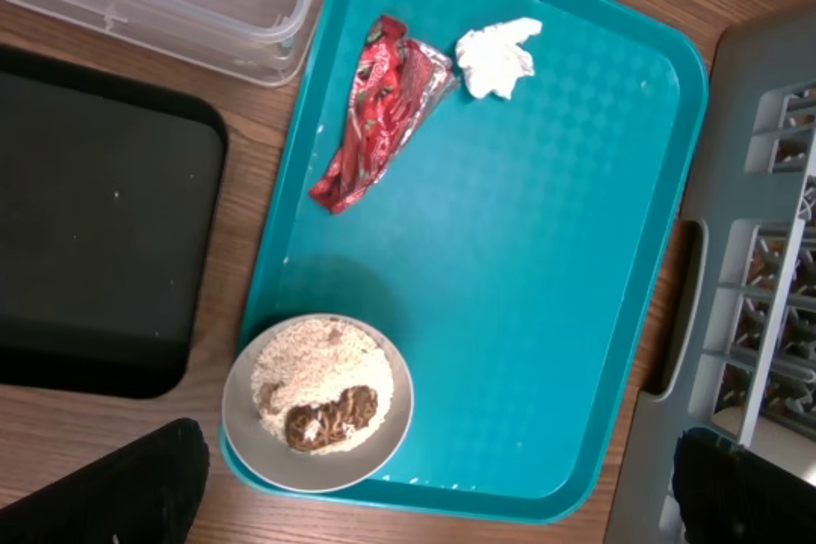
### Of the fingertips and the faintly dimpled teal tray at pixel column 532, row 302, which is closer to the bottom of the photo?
The fingertips

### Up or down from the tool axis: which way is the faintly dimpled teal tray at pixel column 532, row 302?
Down

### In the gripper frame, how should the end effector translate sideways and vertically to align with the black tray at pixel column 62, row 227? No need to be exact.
242 mm to the left, 38 mm down

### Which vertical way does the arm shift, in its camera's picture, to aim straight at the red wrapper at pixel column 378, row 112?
Up

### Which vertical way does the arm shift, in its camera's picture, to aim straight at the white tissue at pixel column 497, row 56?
Up

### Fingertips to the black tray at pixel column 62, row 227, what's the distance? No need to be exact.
~328 mm

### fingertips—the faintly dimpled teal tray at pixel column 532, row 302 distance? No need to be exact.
~308 mm

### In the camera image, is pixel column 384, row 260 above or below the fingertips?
Above

